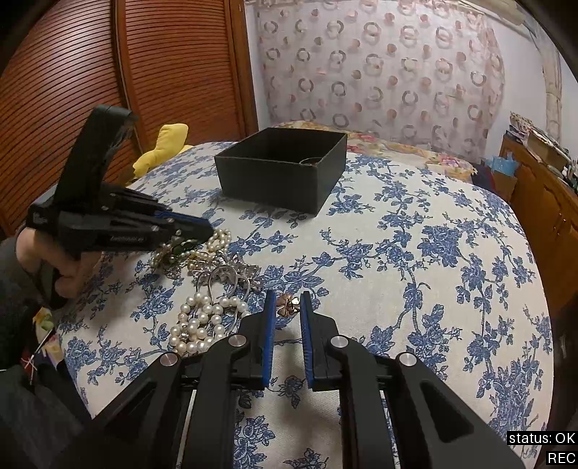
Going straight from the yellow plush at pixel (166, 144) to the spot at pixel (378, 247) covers 69.9cm.
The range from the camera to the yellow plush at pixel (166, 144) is 59.0cm.
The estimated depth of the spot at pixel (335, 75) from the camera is 154.6cm.
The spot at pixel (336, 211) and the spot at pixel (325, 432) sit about 20.5cm from each other.
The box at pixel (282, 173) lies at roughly 21.3cm from the camera.
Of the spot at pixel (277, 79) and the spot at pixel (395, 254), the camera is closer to the spot at pixel (395, 254).
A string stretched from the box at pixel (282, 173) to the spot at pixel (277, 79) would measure 221.7cm.
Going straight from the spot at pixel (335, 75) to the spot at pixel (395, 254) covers 207.2cm.
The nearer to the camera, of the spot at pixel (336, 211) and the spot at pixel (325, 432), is the spot at pixel (325, 432).
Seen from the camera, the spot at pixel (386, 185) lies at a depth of 27.1cm.
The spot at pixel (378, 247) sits 19.1cm from the camera.
